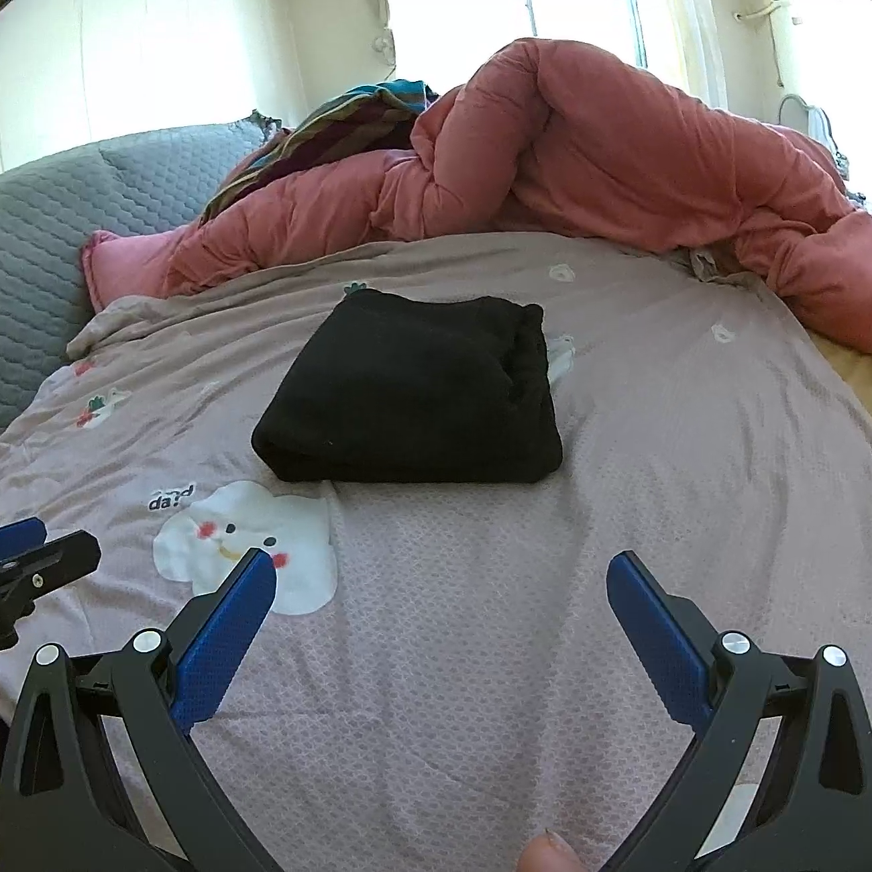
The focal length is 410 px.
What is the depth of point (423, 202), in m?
0.556
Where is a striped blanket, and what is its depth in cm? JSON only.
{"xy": [368, 116], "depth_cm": 57.0}
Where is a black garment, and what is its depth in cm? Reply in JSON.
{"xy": [402, 389], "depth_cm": 25.7}
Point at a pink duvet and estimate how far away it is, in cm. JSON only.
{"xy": [558, 137], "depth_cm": 48.6}
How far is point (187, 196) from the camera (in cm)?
100.1
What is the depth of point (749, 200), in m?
0.350
